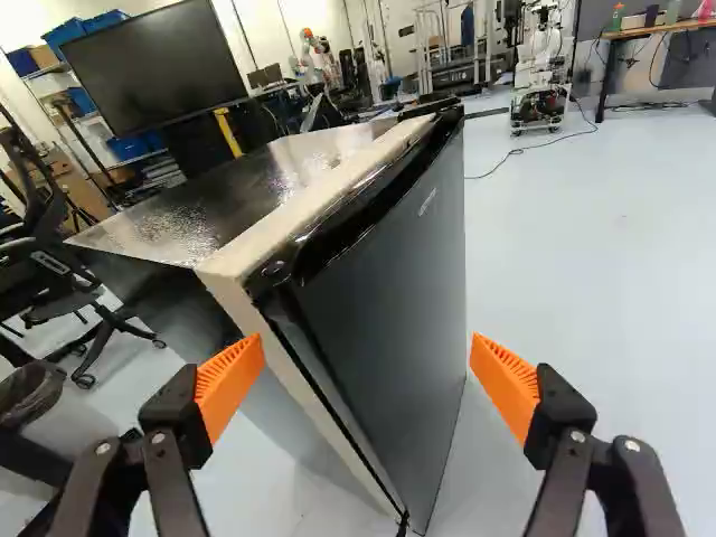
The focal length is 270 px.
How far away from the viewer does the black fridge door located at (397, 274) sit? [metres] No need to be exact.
about 0.3m

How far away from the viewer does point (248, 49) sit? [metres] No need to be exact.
about 5.5m

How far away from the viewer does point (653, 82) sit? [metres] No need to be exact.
about 2.5m

